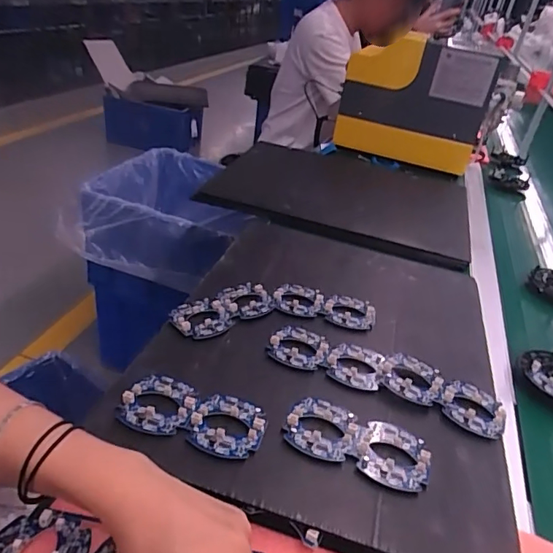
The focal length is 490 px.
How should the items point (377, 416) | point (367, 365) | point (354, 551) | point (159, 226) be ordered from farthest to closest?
1. point (159, 226)
2. point (367, 365)
3. point (377, 416)
4. point (354, 551)

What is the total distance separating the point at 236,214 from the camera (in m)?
1.470

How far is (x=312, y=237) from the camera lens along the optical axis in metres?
0.795

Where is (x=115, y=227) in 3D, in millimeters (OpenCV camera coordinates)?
(-376, -113, 1145)

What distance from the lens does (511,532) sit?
1.284 feet

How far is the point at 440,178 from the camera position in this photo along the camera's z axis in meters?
1.165

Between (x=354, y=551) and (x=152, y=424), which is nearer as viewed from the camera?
(x=354, y=551)

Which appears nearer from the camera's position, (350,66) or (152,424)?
(152,424)

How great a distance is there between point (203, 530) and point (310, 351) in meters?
0.259

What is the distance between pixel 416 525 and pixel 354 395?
136 millimetres

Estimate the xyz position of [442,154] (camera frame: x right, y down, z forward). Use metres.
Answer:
(0.395, -0.291, 1.167)

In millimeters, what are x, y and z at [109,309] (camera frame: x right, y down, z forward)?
(-465, 92, 1363)

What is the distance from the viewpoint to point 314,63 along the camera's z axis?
1.458m

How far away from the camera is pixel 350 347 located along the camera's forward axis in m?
0.550

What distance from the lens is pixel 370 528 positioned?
0.372m

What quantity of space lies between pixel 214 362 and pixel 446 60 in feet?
2.996

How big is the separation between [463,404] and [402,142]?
0.844 m

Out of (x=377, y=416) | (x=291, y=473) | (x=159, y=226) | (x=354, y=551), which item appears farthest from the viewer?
(x=159, y=226)

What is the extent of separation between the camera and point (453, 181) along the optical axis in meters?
1.157

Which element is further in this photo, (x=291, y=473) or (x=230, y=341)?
(x=230, y=341)

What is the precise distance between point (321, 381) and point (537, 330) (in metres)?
0.457

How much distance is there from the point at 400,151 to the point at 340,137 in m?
0.153

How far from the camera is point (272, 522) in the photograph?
1.267ft
